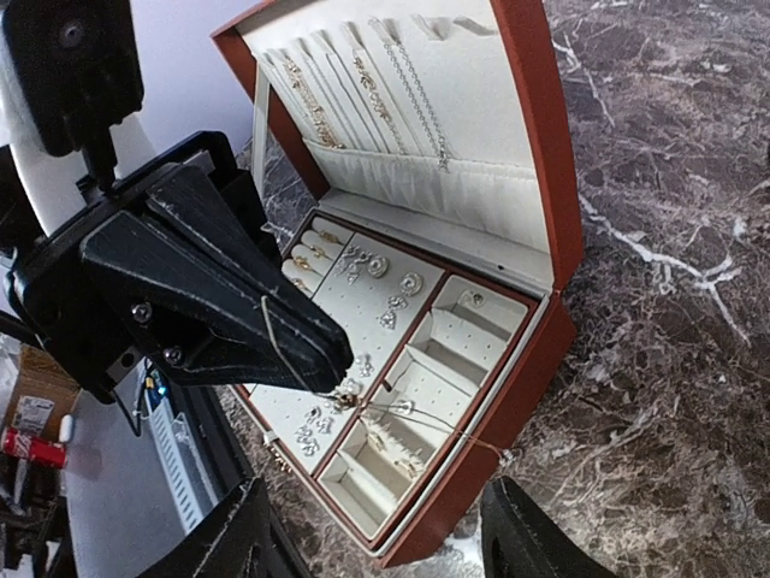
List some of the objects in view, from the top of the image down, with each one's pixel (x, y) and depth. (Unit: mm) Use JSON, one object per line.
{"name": "red jewelry box", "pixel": [431, 140], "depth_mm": 209}
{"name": "silver chain necklace", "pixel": [438, 142], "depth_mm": 208}
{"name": "silver earring", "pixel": [378, 266], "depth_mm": 272}
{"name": "silver earring", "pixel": [410, 284], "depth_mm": 248}
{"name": "silver earring", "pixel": [397, 302], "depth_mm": 250}
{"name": "silver earring", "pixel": [388, 320], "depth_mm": 248}
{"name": "cardboard box", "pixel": [43, 393], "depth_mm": 651}
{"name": "silver earring", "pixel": [303, 434], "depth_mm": 244}
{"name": "silver earring", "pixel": [311, 447], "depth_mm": 237}

